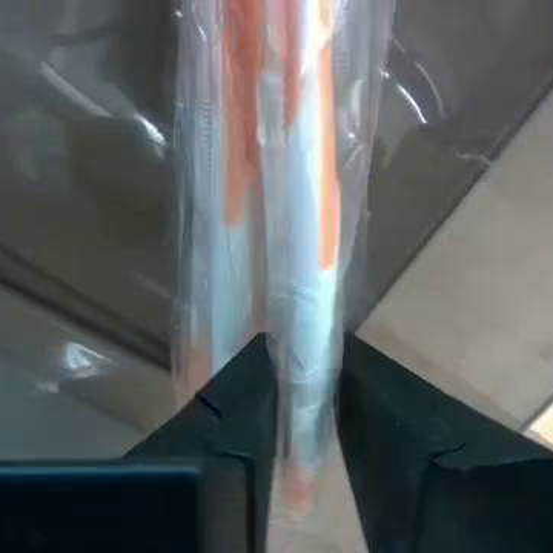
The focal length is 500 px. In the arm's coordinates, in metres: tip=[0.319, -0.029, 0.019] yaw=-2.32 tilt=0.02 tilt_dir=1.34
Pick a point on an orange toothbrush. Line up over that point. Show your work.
Orange toothbrush: at (300, 292)
Spot straight below the gripper: (314, 356)
Gap right in the image ≈ -0.004 m
Gap up in the image ≈ 0.021 m
Image right, in the arm's axes = (cos(yaw), sin(yaw)) = (cos(-2.32), sin(-2.32)) = (-0.681, -0.732)
Image up, in the arm's axes = (-sin(yaw), cos(yaw)) = (0.732, -0.681)
Move = gap right * image right + gap up * image up = -0.004 * (-0.681, -0.732) + 0.021 * (0.732, -0.681) = (0.018, -0.011) m
Target = tip + move = (0.319, -0.029) + (0.018, -0.011) = (0.337, -0.040) m
Distance to move = sqrt(0.018^2 + (-0.011)^2) = 0.021 m
Lined up already (within 0.02 m)? 0.021 >= 0.02, so no
